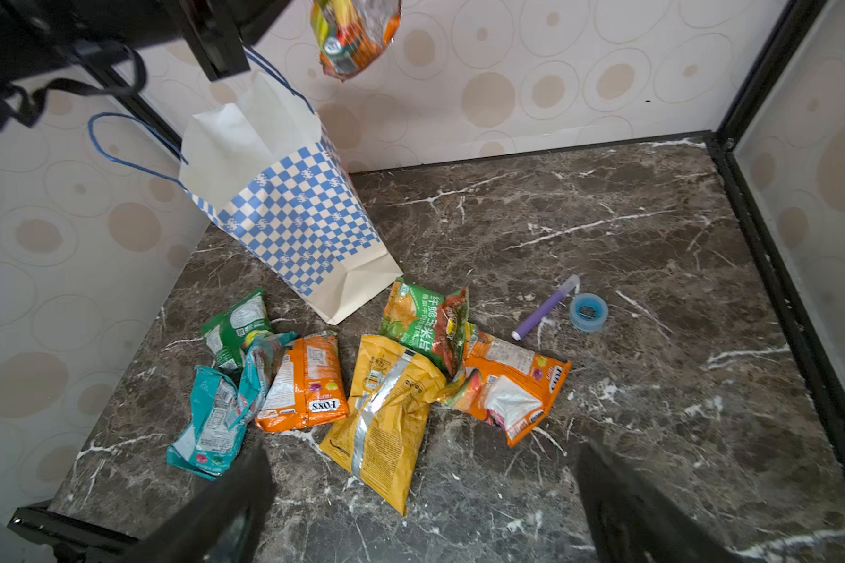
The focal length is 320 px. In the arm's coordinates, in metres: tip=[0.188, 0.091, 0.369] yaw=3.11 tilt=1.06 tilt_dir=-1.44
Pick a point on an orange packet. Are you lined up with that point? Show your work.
Orange packet: at (306, 398)
Spot straight below the gripper: (506, 491)
Offset right in the picture ≈ -0.268 m
Offset up in the picture ≈ 0.106 m
Picture right, in the arm's axes = (cos(yaw), sin(yaw)) = (cos(3.11), sin(3.11)) = (-1.000, 0.032)
Picture up, in the arm's axes = (-sin(yaw), cos(yaw)) = (-0.032, -1.000)
Move = offset right × picture right + offset up × picture up = -0.268 × (-1.000, 0.032) + 0.106 × (-0.032, -1.000) = (0.265, -0.115) m
New position = tip + move = (0.188, 0.091) + (0.265, -0.115) = (0.453, -0.024) m
Distance to move = √(0.265² + (-0.115)²) = 0.289 m
Lined up (within 0.02 m)? 0.289 ≥ 0.02, so no
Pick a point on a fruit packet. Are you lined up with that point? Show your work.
Fruit packet: at (423, 321)
Spot straight below the gripper: (506, 491)
Offset right in the picture ≈ -0.094 m
Offset up in the picture ≈ 0.204 m
Picture right, in the arm's axes = (cos(yaw), sin(yaw)) = (cos(3.11), sin(3.11)) = (-1.000, 0.032)
Picture up, in the arm's axes = (-sin(yaw), cos(yaw)) = (-0.032, -1.000)
Move = offset right × picture right + offset up × picture up = -0.094 × (-1.000, 0.032) + 0.204 × (-0.032, -1.000) = (0.087, -0.207) m
New position = tip + move = (0.188, 0.091) + (0.087, -0.207) = (0.275, -0.116) m
Distance to move = √(0.087² + (-0.207)²) = 0.225 m
Lined up (within 0.02 m)? 0.225 ≥ 0.02, so no
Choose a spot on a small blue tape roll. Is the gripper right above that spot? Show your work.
Small blue tape roll: at (586, 300)
Spot straight below the gripper: (506, 491)
Offset right in the picture ≈ 0.144 m
Offset up in the picture ≈ 0.223 m
Picture right, in the arm's axes = (cos(yaw), sin(yaw)) = (cos(3.11), sin(3.11)) = (-1.000, 0.032)
Picture up, in the arm's axes = (-sin(yaw), cos(yaw)) = (-0.032, -1.000)
Move = offset right × picture right + offset up × picture up = 0.144 × (-1.000, 0.032) + 0.223 × (-0.032, -1.000) = (-0.151, -0.218) m
New position = tip + move = (0.188, 0.091) + (-0.151, -0.218) = (0.037, -0.127) m
Distance to move = √((-0.151)² + (-0.218)²) = 0.265 m
Lined up (within 0.02 m)? 0.265 ≥ 0.02, so no
